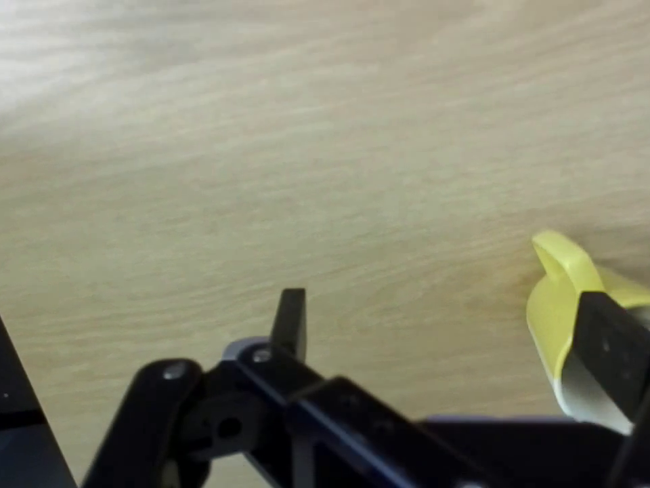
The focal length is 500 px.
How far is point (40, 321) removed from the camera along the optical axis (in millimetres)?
435

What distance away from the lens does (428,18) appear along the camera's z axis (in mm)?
338

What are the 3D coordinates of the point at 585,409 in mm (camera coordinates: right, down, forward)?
(179, 113, 331)

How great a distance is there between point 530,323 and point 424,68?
0.207m

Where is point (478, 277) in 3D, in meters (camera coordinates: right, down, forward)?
(0.126, 0.028, 0.401)

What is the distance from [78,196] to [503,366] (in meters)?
0.376

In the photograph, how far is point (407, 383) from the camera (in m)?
0.437

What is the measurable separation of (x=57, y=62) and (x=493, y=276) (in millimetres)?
363

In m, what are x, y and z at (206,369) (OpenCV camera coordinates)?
(-0.103, 0.109, 0.439)

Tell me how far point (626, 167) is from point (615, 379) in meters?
0.293

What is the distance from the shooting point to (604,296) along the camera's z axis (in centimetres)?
14.6

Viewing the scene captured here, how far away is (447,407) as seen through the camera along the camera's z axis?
443 millimetres

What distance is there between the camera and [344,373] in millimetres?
436

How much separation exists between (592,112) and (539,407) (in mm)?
260

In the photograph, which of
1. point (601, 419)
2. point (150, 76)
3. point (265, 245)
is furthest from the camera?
point (265, 245)

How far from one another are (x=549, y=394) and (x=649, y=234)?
0.163 m

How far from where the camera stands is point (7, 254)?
415 millimetres

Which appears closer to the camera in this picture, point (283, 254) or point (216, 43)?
point (216, 43)

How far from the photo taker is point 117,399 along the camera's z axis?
0.456m

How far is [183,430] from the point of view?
0.098 metres

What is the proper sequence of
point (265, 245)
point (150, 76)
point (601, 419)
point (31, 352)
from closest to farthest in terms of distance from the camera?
1. point (601, 419)
2. point (150, 76)
3. point (265, 245)
4. point (31, 352)

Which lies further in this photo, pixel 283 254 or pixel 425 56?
pixel 283 254
